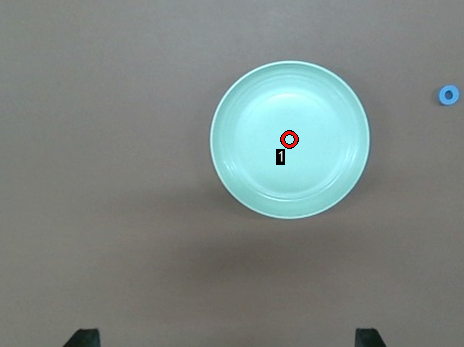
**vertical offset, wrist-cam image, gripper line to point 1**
Up by 7.3 centimeters

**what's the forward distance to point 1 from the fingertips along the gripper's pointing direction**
40.0 centimeters

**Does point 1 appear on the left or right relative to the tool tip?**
Right

